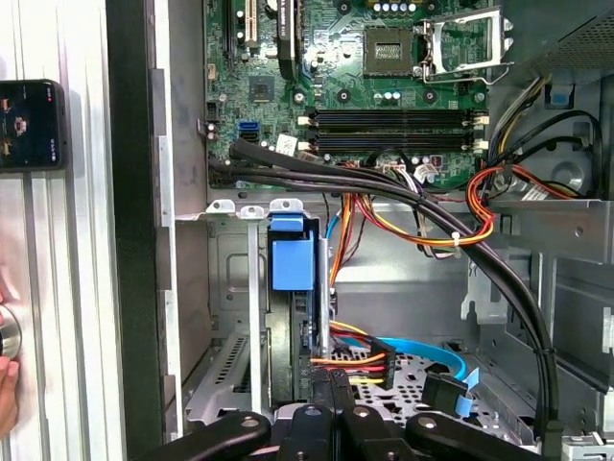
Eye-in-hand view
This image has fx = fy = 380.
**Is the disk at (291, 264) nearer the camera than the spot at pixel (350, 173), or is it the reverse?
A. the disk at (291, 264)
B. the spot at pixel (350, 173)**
A

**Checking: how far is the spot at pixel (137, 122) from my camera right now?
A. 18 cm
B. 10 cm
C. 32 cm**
A

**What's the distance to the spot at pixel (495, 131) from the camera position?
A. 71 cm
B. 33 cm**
B

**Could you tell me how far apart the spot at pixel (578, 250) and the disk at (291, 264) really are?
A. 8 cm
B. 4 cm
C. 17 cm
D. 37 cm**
C

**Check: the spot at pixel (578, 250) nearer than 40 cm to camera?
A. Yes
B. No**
A

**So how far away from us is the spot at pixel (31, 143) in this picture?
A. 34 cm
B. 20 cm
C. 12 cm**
A

